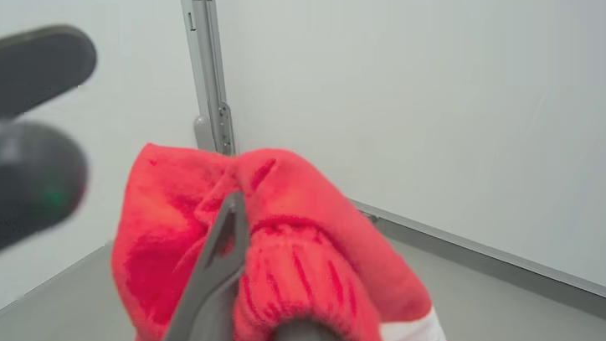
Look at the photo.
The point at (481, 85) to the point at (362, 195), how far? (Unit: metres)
It's about 0.321 metres.

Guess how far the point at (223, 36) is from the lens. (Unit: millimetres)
917 millimetres.

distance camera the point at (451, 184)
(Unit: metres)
Approximately 0.773 metres.

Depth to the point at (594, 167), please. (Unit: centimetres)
Looks like 63.9 centimetres.

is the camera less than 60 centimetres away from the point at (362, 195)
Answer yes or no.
No

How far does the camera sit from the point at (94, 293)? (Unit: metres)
The depth is 0.787 metres.

